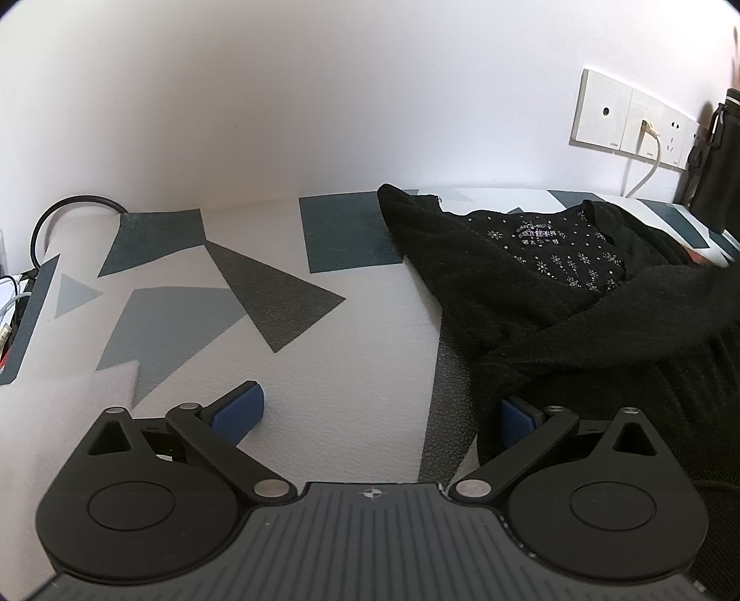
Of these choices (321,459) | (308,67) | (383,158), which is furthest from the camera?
(383,158)

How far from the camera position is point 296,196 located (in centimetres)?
30.7

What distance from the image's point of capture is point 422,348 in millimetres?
181

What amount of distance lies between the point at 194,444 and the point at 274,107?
0.269 meters

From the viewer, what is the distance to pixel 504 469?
6.7 cm

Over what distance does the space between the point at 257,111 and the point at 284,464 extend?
26.4 cm

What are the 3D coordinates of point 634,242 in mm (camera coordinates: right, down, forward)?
(252, -61, 255)

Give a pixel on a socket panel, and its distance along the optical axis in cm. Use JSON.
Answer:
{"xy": [634, 116], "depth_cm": 28.7}

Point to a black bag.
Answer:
(715, 157)

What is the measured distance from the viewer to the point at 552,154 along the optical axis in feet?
1.049

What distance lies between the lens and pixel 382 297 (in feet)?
0.685

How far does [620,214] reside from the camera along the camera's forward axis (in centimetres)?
28.3

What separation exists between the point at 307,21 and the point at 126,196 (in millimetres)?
228

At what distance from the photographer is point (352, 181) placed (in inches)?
12.21

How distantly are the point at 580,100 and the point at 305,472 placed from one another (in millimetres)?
417

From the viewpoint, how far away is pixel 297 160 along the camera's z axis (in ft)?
0.935

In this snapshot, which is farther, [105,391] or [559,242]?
[559,242]

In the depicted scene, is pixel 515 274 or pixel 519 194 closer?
pixel 515 274

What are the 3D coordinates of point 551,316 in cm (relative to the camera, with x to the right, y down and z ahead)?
(9.8, 0.5, 16.9)

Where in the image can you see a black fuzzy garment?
(569, 296)
